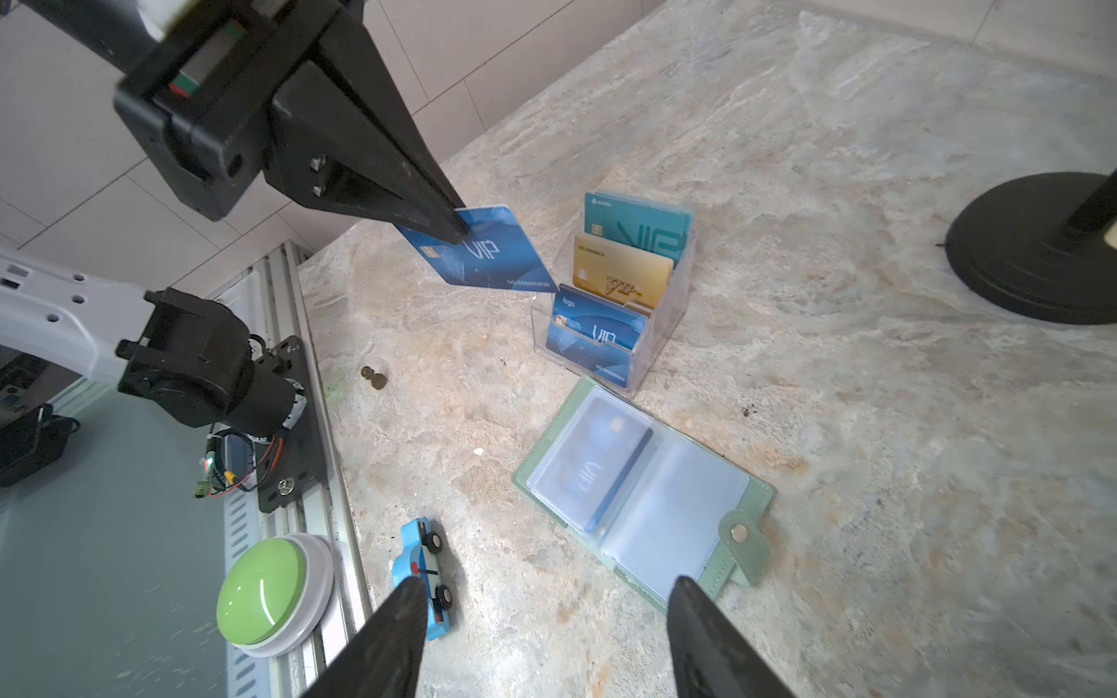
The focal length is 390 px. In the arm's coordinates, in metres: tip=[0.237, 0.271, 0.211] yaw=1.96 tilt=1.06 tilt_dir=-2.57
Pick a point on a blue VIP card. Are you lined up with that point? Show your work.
Blue VIP card: at (484, 254)
Where the gripper would land if it went straight down: (624, 625)
Offset right in the picture ≈ -0.034 m
Offset up in the picture ≈ 0.145 m
Picture right, in the arm's axes = (cos(yaw), sin(yaw)) = (cos(1.96), sin(1.96)) = (-0.379, 0.925)
Picture up, in the arm's axes = (-sin(yaw), cos(yaw)) = (-0.925, -0.379)
Move = offset right × picture right + offset up × picture up = -0.034 × (-0.379, 0.925) + 0.145 × (-0.925, -0.379) = (-0.121, -0.086) m
Target = tip + move = (0.237, 0.271) + (-0.121, -0.086) = (0.116, 0.185) m
Length of the move = √((-0.121)² + (-0.086)²) = 0.148 m
Lined up (within 0.02 m)? 0.148 ≥ 0.02, so no
